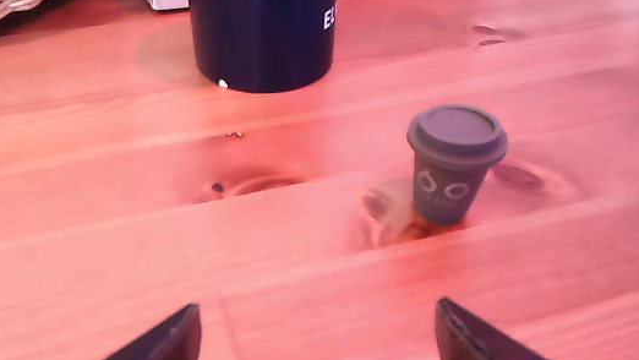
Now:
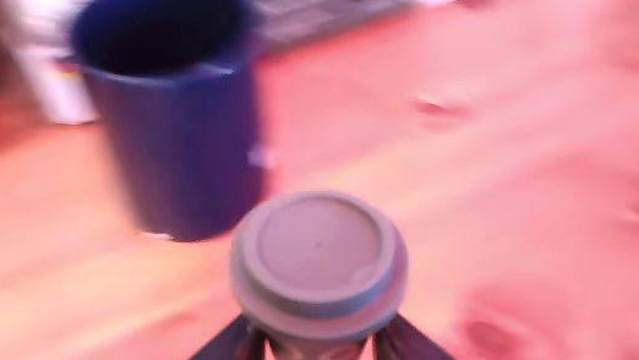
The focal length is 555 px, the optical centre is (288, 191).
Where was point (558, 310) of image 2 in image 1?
[587, 166]
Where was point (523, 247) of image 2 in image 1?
[559, 124]
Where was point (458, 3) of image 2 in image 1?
out of view
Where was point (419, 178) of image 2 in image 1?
[466, 72]
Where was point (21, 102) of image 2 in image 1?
out of view
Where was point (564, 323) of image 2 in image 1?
[592, 175]
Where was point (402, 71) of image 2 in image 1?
[461, 5]
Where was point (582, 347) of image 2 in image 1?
[607, 192]
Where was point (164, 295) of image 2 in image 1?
[222, 120]
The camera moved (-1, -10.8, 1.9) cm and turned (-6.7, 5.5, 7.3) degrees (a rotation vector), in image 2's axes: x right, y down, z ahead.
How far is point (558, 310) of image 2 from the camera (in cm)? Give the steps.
Same point in image 1: (587, 166)
Lens distortion: small
With the camera's turn undone = (587, 166) rotated by (6.7, -5.5, -7.3) degrees = (516, 69)
Shift in y = 69 − 310 = -241 px
Pixels from centre = 69 − 191 = -122 px
Depth = (focal length × move down − pixels from centre × move ahead) ÷ shift = (555 × (-10.8) − (-122) × 1.9) ÷ (-241) = (-5994 − (-231.8)) ÷ (-241) = -5762.2 ÷ (-241) = 23.9 cm
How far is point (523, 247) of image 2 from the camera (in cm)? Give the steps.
Same point in image 1: (559, 124)
Lens distortion: small
With the camera's turn undone = (559, 124) rotated by (6.7, -5.5, -7.3) degrees = (487, 31)
Shift in y = 31 − 247 = -216 px
Pixels from centre = 31 − 191 = -160 px
Depth = (focal length × move down − pixels from centre × move ahead) ÷ shift = (555 × (-10.8) − (-160) × 1.9) ÷ (-216) = (-5994 − (-304)) ÷ (-216) = -5690 ÷ (-216) = 26.3 cm
